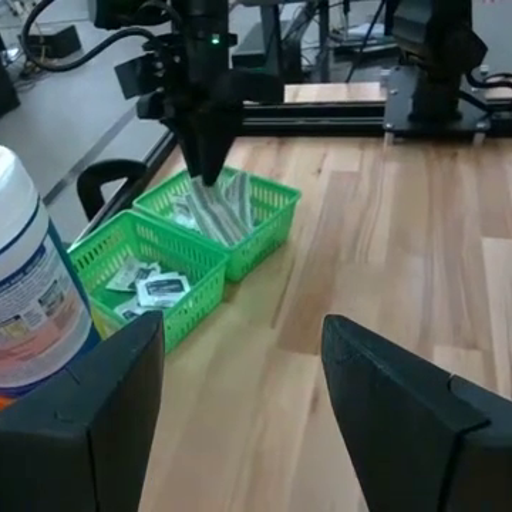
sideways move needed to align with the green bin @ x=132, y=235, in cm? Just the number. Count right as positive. -9.8
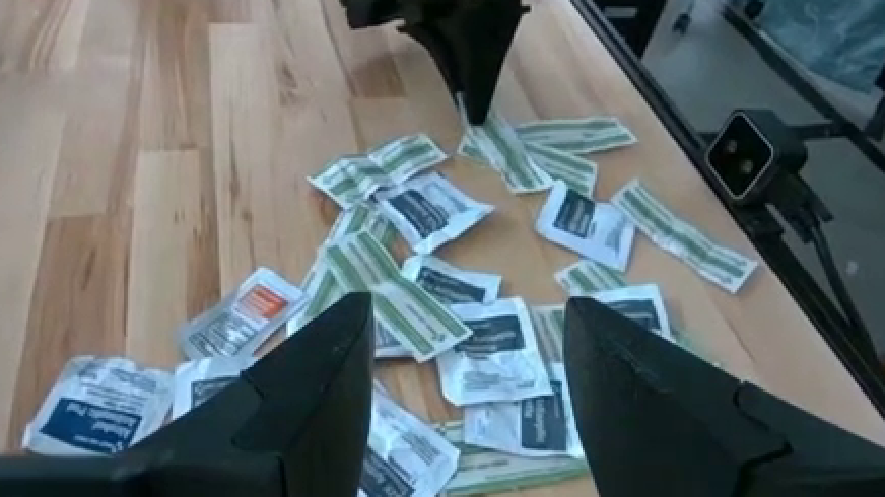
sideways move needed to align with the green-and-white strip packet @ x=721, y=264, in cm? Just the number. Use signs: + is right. 16.6
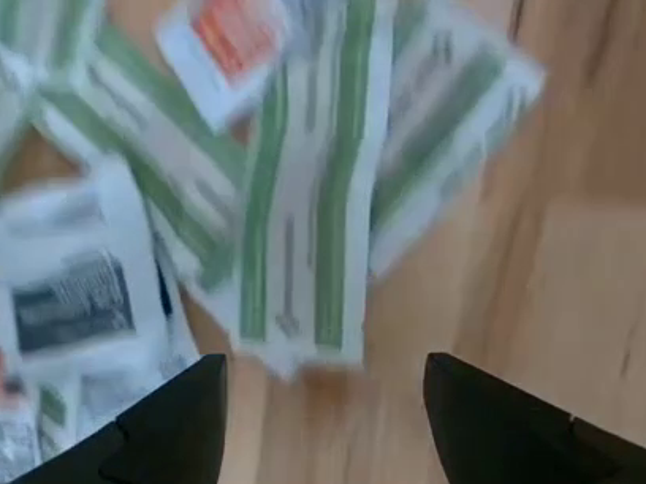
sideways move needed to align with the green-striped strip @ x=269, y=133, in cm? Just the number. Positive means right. -1.4
